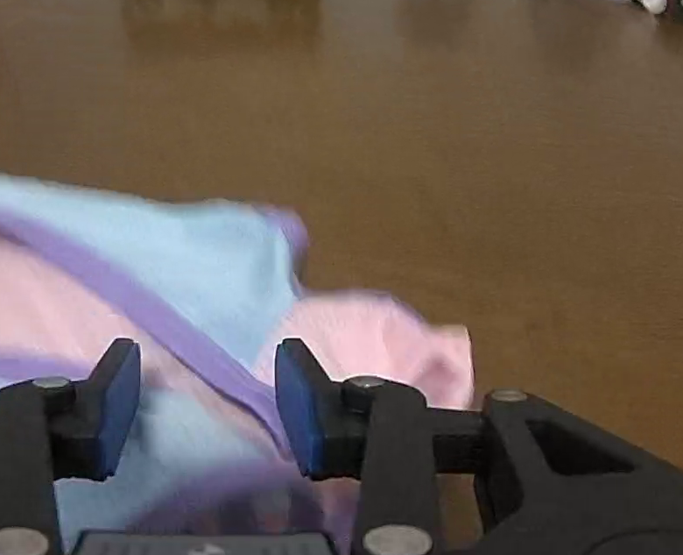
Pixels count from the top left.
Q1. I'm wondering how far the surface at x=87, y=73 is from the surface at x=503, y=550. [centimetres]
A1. About 33.8 cm apart.

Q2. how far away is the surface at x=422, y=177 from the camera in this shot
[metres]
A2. Somewhere near 0.289 m.

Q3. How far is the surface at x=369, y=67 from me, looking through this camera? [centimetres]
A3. The surface at x=369, y=67 sits about 37.2 cm away.

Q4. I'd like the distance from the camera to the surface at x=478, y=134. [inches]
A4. Its depth is about 12.9 in.

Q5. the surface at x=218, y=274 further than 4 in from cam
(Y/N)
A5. Y

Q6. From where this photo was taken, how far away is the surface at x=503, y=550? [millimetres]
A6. Looks like 61 mm.

